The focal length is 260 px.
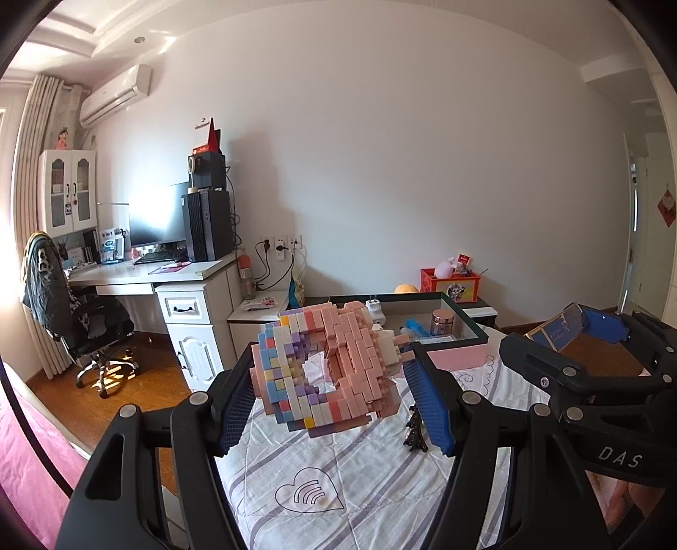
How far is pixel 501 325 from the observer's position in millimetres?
1704

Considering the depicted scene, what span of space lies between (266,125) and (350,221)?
2.674 ft

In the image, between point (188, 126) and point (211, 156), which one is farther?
point (188, 126)

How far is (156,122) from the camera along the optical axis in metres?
1.354

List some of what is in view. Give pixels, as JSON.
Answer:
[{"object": "pink brick-built model", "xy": [325, 372]}]

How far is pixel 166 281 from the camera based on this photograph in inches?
42.26

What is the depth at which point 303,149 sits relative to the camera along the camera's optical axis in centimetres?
142.8

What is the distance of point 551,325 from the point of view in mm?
107

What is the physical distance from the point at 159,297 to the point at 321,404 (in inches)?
52.31

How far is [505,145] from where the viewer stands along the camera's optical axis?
4.446 feet

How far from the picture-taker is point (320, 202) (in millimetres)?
1510

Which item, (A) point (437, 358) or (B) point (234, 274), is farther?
(B) point (234, 274)

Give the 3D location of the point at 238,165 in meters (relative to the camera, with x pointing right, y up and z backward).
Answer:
(-0.591, 0.710, -1.452)

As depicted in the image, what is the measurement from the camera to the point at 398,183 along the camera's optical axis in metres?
1.469

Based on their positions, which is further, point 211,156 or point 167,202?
point 167,202

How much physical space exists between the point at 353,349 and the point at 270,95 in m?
1.767

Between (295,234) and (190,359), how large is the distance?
96.0 centimetres

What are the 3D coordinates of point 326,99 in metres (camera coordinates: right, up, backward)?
(-0.036, 1.107, -1.341)
